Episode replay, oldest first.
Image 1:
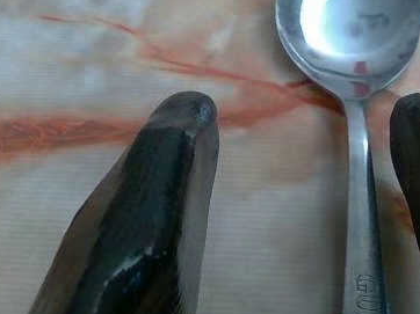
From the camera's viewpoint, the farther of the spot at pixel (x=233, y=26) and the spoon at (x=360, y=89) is the spot at pixel (x=233, y=26).
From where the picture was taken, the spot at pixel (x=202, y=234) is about 0.094 m away.
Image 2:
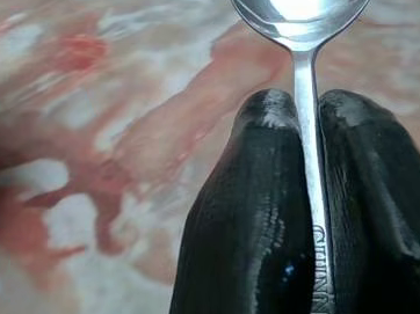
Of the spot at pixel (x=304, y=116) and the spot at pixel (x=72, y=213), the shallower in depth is the spot at pixel (x=304, y=116).
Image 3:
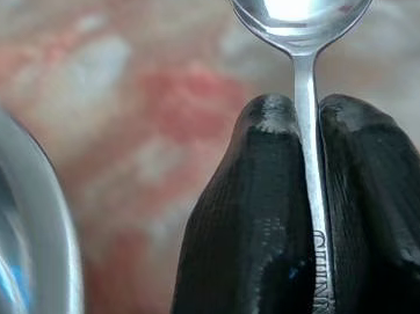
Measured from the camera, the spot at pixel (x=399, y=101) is 0.149 m away.
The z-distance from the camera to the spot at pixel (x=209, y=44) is 0.187 m.
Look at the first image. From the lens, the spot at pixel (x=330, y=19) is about 0.126 m away.
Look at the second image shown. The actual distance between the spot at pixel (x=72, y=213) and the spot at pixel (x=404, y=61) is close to 0.177 m.
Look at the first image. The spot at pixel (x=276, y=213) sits 0.103 m from the camera.
